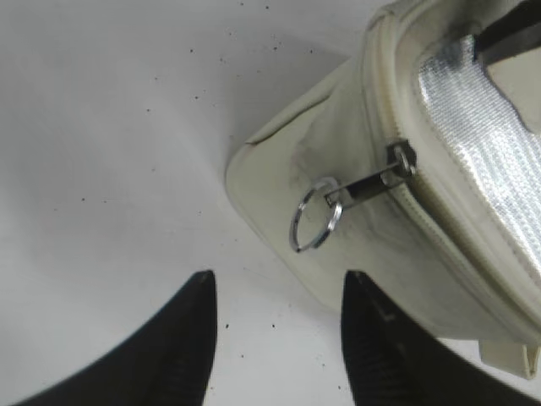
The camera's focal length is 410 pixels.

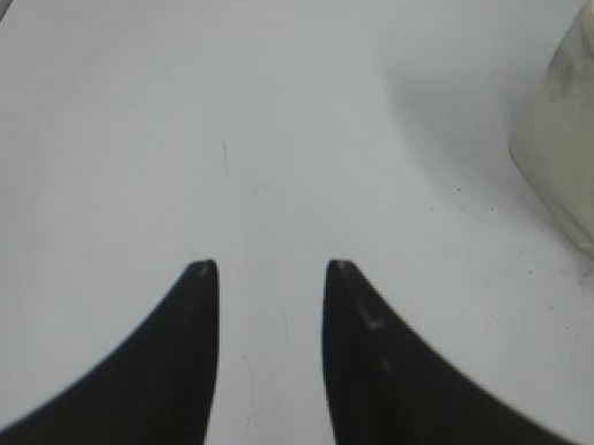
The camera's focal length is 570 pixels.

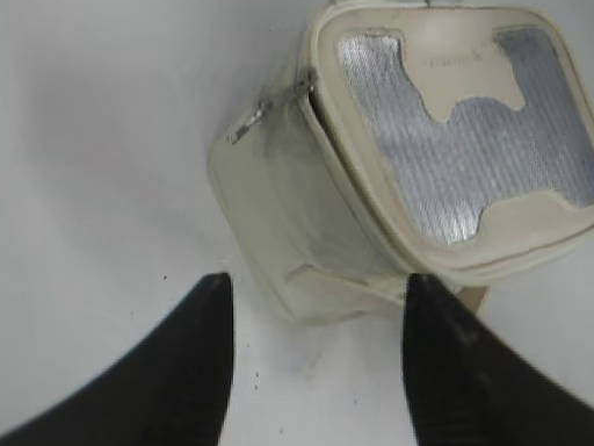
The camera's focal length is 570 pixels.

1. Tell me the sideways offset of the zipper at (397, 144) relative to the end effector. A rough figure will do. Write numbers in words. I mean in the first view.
right: four centimetres
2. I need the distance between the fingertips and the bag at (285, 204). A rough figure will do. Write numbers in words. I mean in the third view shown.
seventeen centimetres
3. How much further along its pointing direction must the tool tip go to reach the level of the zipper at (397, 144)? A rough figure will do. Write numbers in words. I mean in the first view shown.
three centimetres
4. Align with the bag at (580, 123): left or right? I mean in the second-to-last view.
right
